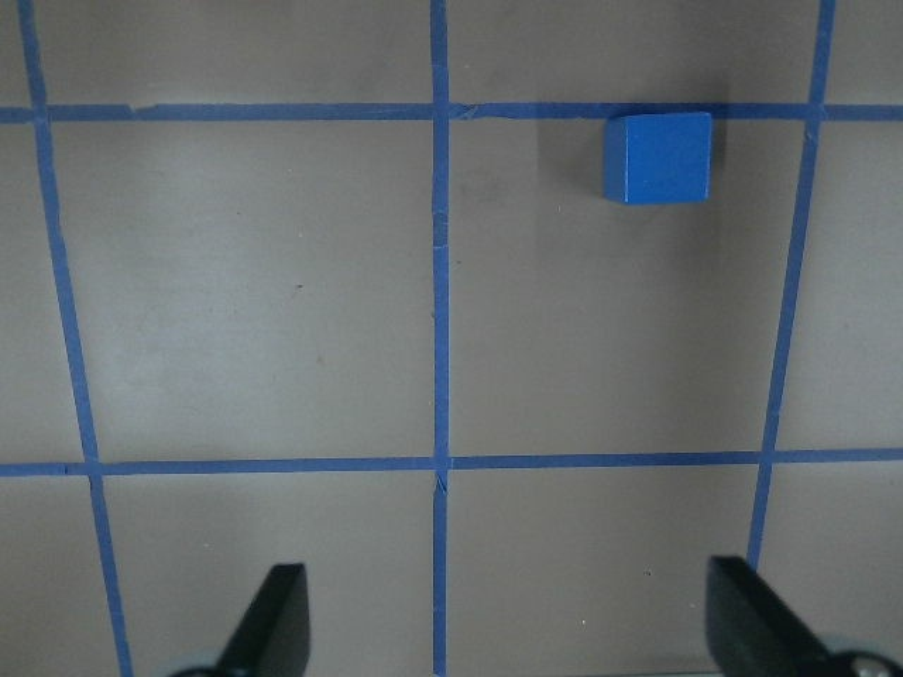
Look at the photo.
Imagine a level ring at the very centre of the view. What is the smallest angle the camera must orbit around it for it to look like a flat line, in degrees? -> 74
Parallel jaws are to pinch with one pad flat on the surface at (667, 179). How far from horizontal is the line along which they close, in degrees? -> 88
